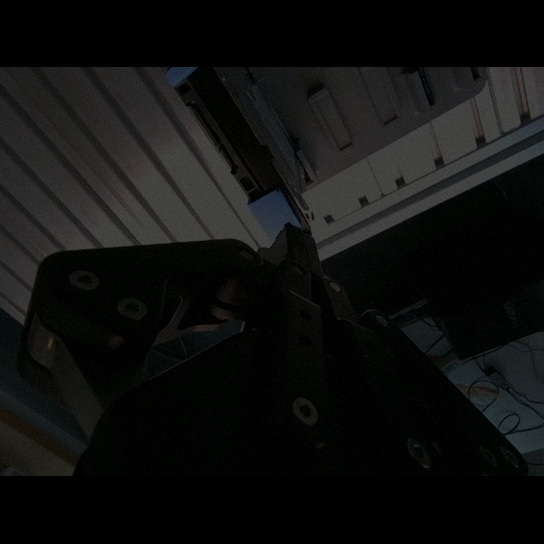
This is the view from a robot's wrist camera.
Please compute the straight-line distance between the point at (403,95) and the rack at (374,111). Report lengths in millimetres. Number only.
26

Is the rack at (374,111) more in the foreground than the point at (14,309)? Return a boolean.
True

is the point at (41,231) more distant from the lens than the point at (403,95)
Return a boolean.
True

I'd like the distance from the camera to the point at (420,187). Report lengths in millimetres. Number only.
338

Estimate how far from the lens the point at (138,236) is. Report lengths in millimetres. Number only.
374

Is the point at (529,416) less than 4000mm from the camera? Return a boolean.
True

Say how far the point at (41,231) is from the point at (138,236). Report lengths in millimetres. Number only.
108

